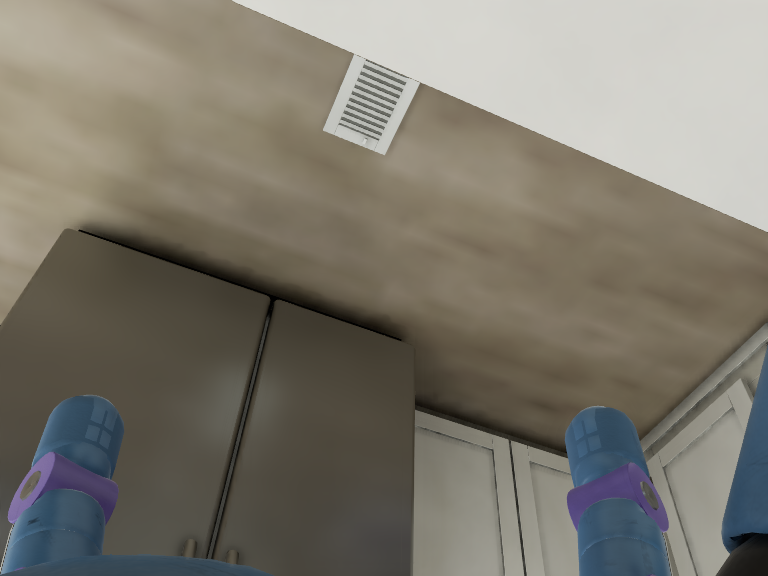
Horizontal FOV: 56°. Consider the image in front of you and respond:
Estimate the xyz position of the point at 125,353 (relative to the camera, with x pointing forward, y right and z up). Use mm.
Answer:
(1377, -495, -125)

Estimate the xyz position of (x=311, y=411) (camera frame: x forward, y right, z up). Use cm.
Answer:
(146.0, -14.7, -25.1)

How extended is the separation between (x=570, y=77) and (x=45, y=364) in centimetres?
114.2

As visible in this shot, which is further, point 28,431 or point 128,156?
point 128,156

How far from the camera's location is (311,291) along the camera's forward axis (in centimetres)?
176.9

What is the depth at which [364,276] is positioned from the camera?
173.2cm

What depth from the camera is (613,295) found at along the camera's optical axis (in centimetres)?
173.8

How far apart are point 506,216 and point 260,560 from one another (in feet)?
2.886

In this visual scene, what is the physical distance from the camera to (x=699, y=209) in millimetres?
1574

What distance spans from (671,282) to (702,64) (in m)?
1.363

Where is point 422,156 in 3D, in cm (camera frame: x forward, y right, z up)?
(151.8, 8.1, 27.8)

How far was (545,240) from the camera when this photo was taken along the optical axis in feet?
5.390

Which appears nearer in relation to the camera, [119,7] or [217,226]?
[119,7]

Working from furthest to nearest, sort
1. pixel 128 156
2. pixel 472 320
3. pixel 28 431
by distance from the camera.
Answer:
pixel 472 320
pixel 128 156
pixel 28 431

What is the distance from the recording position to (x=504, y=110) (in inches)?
18.25

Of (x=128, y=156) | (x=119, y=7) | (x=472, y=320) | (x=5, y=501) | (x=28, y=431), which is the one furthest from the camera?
(x=472, y=320)

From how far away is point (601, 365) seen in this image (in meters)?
1.891

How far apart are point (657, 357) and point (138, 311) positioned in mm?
1281

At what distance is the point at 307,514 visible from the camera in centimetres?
128.7

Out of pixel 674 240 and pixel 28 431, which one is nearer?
pixel 28 431

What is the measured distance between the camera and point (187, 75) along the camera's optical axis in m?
1.424

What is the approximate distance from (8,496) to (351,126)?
0.907 m

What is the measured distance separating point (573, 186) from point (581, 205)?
54mm
